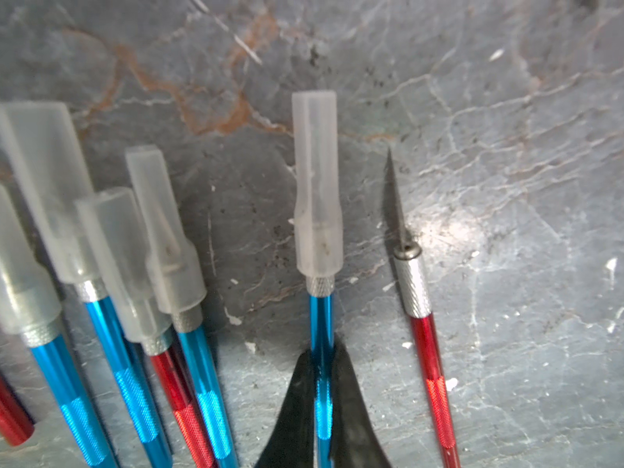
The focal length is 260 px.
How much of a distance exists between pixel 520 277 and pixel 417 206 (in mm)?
42

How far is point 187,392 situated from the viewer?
98 millimetres

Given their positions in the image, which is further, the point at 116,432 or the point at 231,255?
the point at 116,432

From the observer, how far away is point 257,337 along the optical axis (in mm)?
92

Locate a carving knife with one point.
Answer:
[322,320]

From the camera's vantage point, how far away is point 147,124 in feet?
0.211

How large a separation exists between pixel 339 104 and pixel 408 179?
2.5cm

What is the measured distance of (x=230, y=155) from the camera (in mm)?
66

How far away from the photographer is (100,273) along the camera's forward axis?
0.073 m

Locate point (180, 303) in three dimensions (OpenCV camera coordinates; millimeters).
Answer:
(-36, 18, 75)

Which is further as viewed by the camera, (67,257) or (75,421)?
(75,421)

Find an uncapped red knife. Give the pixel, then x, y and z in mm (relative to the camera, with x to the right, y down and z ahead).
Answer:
[429,343], at (38, 33, 83)

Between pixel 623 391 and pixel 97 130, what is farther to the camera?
pixel 623 391

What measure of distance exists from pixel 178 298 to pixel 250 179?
37 mm

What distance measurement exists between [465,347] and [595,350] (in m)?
0.046

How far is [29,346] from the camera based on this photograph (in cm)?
8.6

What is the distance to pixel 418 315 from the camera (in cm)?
7.8

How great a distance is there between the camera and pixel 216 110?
0.062m

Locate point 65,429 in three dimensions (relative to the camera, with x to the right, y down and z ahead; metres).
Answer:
(-0.105, 0.078, 0.120)
